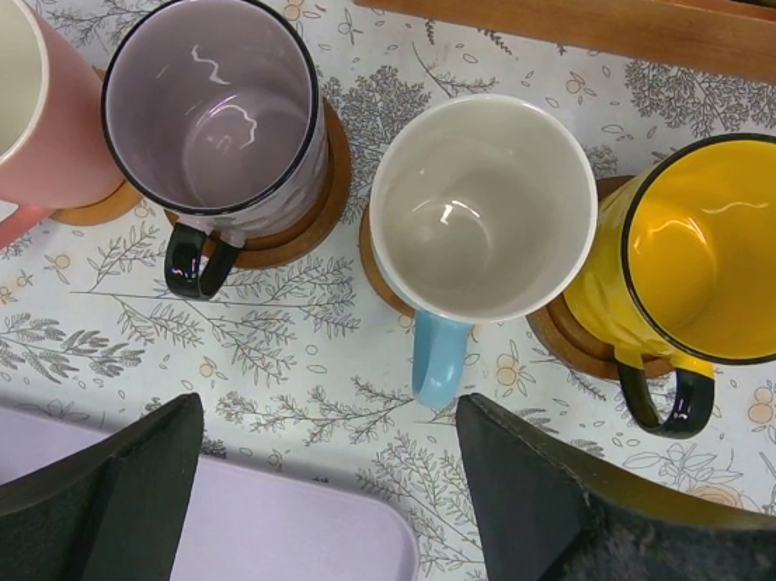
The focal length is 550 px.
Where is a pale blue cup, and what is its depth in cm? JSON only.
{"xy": [484, 205], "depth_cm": 28.2}
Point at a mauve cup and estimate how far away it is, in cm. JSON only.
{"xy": [212, 111], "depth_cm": 29.1}
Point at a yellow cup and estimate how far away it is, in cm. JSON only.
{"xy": [674, 282], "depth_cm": 28.5}
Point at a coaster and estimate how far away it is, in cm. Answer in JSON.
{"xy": [285, 247], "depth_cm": 30.2}
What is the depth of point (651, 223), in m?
0.284
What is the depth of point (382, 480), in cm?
31.1
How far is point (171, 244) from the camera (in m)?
0.230
